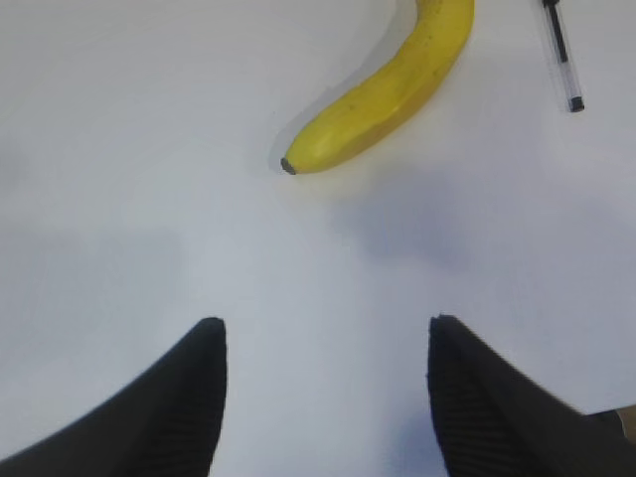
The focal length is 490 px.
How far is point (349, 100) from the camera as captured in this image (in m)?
0.305

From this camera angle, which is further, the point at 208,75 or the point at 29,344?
the point at 208,75

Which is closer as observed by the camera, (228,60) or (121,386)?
(121,386)

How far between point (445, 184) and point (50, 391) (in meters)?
0.282

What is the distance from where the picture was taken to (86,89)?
0.334 meters

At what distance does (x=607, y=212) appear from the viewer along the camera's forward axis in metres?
0.335

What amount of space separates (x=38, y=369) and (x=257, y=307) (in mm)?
137

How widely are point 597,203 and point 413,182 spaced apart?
12.6 cm

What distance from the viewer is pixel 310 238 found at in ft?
1.056

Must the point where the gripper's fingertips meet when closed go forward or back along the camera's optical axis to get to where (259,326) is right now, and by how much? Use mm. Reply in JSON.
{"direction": "forward", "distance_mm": 190}

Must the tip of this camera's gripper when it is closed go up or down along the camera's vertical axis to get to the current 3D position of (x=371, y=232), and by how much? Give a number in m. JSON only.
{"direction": "up", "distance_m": 0.025}

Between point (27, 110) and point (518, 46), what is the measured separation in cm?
34.3

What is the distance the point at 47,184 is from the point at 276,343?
181 millimetres

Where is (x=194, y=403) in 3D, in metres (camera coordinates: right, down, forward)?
(-0.024, 0.035, 0.094)

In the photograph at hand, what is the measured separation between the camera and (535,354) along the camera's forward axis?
1.036ft

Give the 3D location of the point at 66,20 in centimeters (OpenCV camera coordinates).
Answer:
(-17.6, -14.0, 34.3)

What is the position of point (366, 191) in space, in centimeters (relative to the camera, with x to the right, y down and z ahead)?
(3.2, -2.1, 33.0)

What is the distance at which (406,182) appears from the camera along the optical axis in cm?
33.2

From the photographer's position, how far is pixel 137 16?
34.6cm

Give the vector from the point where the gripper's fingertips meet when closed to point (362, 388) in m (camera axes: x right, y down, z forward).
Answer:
(0.025, 0.072, 0.186)

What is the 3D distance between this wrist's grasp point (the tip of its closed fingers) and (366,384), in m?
0.201

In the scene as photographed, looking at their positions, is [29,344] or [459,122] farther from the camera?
[459,122]

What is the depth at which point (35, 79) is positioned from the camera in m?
0.334

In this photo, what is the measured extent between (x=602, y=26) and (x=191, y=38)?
0.299 meters

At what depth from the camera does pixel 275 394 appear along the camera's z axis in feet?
0.996
